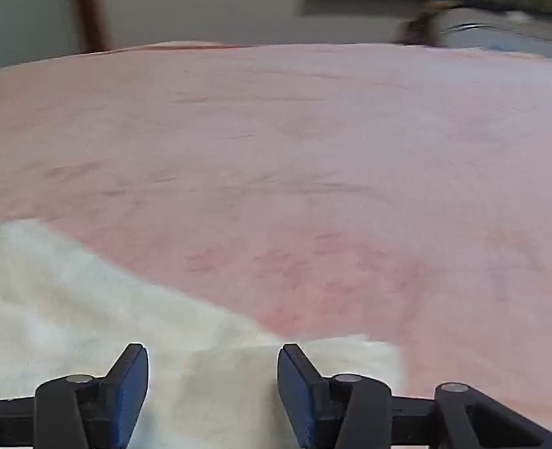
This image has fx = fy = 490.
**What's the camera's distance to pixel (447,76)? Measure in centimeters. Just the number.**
59.2

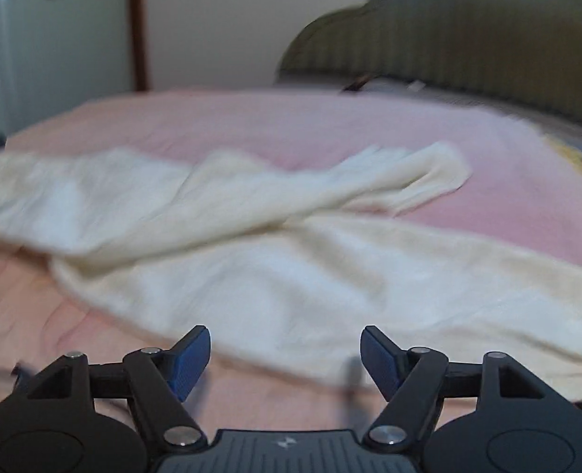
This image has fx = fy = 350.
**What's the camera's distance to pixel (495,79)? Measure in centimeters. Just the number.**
140.1

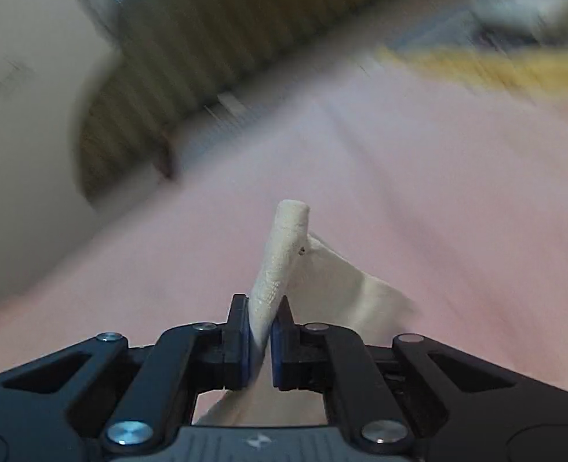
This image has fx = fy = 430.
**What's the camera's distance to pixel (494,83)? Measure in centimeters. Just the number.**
43.8

